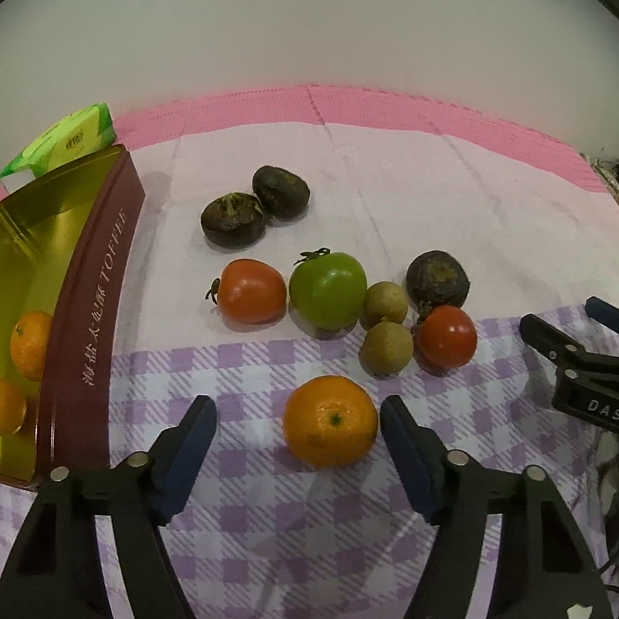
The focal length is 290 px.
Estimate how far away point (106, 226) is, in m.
0.14
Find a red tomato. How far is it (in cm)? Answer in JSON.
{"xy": [448, 338], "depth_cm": 12.4}
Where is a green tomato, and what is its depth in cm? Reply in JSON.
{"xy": [329, 284], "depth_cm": 12.9}
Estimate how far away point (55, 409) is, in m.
0.09
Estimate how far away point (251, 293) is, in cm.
13.3
